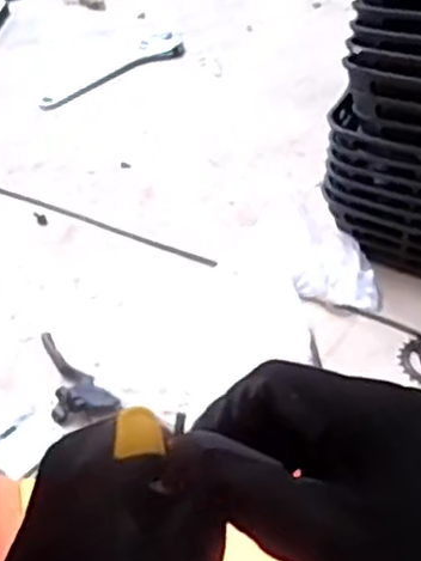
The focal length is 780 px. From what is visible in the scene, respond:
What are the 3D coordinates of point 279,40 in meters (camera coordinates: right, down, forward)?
(0.147, -0.517, 1.694)

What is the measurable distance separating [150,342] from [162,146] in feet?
1.52

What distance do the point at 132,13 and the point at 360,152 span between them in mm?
932

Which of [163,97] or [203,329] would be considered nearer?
[203,329]

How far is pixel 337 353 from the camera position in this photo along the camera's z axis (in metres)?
1.07

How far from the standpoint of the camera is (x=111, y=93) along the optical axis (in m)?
1.52

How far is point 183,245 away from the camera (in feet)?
3.85

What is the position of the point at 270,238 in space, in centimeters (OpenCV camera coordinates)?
(8.7, -6.1, 115.3)

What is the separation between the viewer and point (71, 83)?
60.24 inches

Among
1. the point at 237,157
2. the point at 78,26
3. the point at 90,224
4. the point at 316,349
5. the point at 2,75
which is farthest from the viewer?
the point at 78,26

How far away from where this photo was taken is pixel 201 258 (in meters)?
1.16

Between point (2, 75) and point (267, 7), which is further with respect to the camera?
point (267, 7)

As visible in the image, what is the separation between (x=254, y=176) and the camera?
1334 mm

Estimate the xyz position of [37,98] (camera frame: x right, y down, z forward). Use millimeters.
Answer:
(-331, -348, 1476)

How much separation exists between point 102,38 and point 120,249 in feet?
2.32

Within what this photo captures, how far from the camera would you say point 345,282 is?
113.6 centimetres

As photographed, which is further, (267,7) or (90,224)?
(267,7)

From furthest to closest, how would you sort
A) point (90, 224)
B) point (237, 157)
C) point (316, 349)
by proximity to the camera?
point (237, 157), point (90, 224), point (316, 349)

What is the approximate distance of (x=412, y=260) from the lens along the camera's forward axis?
114.5 centimetres

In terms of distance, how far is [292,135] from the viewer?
1429mm

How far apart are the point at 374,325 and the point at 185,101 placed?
0.64 m

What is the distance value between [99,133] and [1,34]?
44.7 cm

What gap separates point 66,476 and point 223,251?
889 mm
